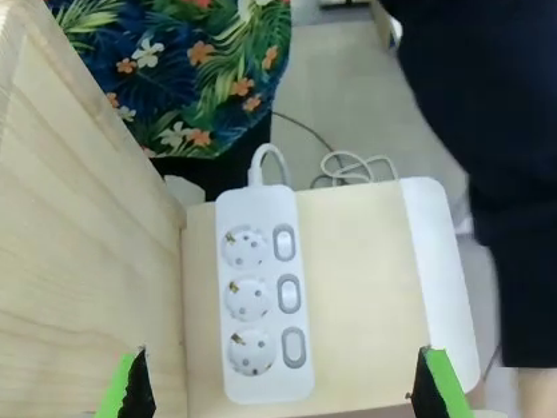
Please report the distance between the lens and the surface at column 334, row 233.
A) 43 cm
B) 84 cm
A
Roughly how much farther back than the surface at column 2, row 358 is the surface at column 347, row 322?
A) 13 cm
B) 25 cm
B
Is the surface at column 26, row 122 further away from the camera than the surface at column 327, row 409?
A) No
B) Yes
A
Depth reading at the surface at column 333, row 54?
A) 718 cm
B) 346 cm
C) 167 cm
C
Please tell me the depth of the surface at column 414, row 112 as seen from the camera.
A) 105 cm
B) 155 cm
B
